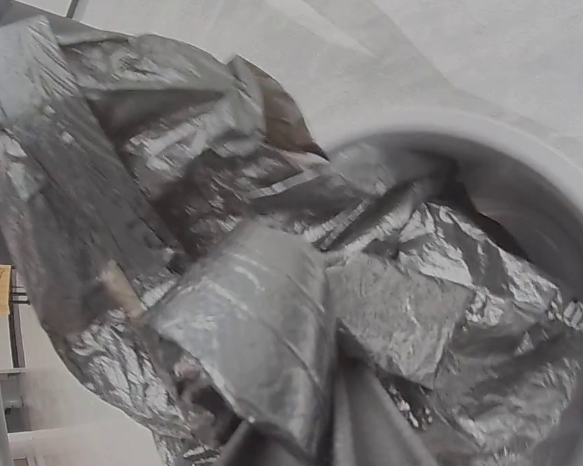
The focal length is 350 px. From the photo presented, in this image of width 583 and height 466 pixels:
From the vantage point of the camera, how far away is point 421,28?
1.202 feet

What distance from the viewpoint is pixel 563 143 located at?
0.265 metres

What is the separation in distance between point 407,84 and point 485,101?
0.333 feet

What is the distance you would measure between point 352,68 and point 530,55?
234 mm

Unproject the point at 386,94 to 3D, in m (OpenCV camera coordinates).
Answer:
(0.118, -0.170, 0.405)

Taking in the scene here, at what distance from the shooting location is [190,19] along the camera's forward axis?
32.14 inches

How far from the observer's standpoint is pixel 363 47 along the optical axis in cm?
42.9

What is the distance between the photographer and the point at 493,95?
31.1 centimetres

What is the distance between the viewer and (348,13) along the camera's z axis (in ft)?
1.467

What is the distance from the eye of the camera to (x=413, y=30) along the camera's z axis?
14.69 inches

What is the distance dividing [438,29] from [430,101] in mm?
93

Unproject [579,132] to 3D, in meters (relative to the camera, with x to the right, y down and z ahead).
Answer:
(0.266, -0.082, 0.254)

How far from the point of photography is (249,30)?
0.617 metres

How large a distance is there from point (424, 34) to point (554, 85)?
171 mm

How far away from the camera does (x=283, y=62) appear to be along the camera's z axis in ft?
1.776

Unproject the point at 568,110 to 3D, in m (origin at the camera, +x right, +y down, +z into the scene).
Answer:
(0.262, -0.105, 0.259)

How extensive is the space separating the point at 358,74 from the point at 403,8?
10.9cm
